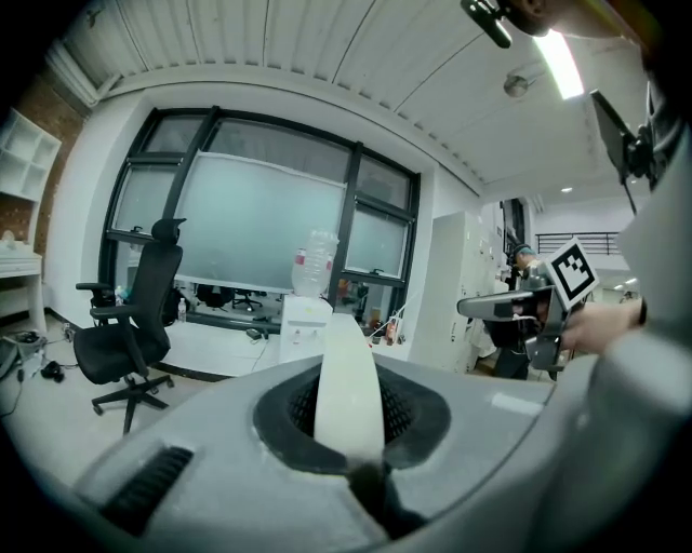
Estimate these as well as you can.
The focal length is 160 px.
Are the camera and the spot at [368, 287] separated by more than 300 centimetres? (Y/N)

N

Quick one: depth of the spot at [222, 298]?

148 centimetres

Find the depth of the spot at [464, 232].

134 centimetres

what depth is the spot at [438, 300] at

152 centimetres

